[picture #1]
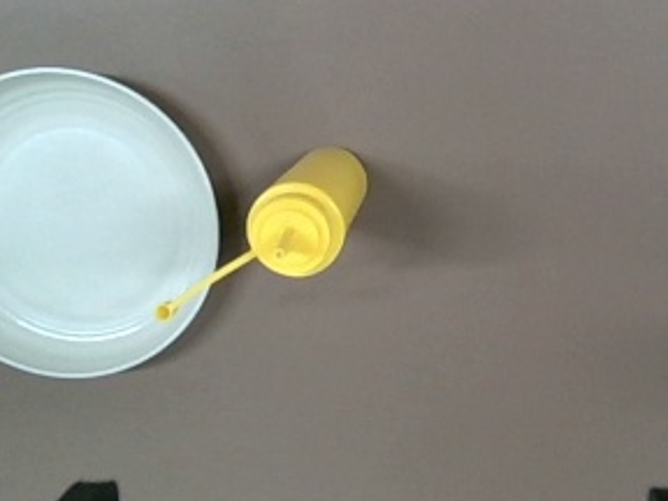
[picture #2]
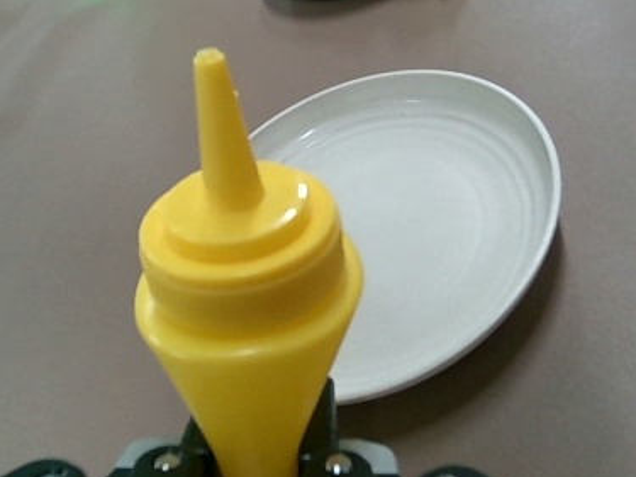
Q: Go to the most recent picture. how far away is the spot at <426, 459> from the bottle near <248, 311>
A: Close to 17.7cm.
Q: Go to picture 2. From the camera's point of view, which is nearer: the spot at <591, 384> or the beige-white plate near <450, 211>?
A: It's the spot at <591, 384>.
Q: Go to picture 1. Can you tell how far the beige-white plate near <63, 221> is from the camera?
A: 60.7cm.
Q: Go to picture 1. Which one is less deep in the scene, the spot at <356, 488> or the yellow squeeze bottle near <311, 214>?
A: It's the yellow squeeze bottle near <311, 214>.
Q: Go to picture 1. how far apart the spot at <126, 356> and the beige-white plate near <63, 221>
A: That's roughly 9.6cm.
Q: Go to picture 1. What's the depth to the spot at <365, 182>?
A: 56.7cm.
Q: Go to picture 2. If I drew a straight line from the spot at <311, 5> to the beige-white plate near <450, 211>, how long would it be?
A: 27.1cm
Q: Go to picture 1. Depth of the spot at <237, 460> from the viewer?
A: Roughly 63.6cm.
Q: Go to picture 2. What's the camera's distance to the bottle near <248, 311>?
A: That's 10.3cm.
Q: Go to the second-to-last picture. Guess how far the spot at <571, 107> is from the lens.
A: About 54.6cm.
